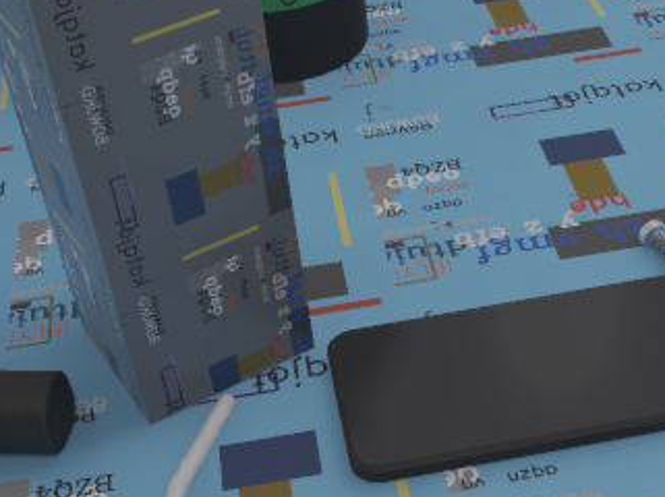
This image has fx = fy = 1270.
So how far is the box located at x=141, y=88 from the point at x=465, y=222? Answer in a sentence. Answer: Measured point to point, the box located at x=141, y=88 and the point at x=465, y=222 are 0.191 meters apart.
Check whether the distance from the camera to the point at x=398, y=230 exceeds 1 meter. (Y/N) Answer: N
Is the box located at x=141, y=88 in excess of 1 meter from the lens? (Y/N) Answer: N
How far do you reckon the point at x=398, y=230 is from the point at x=17, y=100? Answer in a sentence. Answer: The estimated distance from the point at x=17, y=100 to the point at x=398, y=230 is 0.175 meters.
How far from the camera would you say the point at x=465, y=222 is? Answer in a sentence. Answer: The point at x=465, y=222 has a depth from the camera of 0.535 meters.
